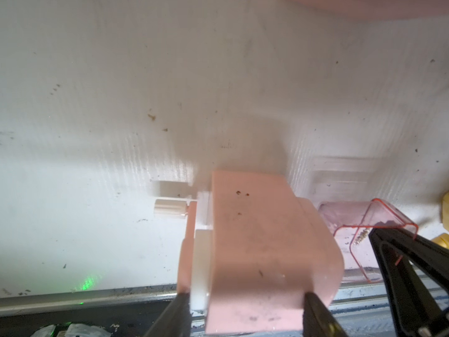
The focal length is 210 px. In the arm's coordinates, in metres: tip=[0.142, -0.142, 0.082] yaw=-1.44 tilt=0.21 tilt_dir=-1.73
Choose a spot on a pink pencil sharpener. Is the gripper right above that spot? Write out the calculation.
Pink pencil sharpener: at (259, 245)
Where the gripper would land: (246, 304)
Offset right in the image ~ 0.007 m
Offset up in the image ~ 0.025 m
Image right, in the arm's axes = (cos(yaw), sin(yaw)) = (cos(-1.44), sin(-1.44)) = (0.130, -0.991)
Image up, in the arm's axes = (-sin(yaw), cos(yaw)) = (0.991, 0.130)
Move = offset right * image right + offset up * image up = 0.007 * (0.130, -0.991) + 0.025 * (0.991, 0.130) = (0.026, -0.004) m
New position = tip + move = (0.142, -0.142) + (0.026, -0.004) = (0.168, -0.146) m
Length of the move = sqrt(0.026**2 + (-0.004)**2) = 0.026 m
Lined up (within 0.02 m)? 0.026 >= 0.02, so no
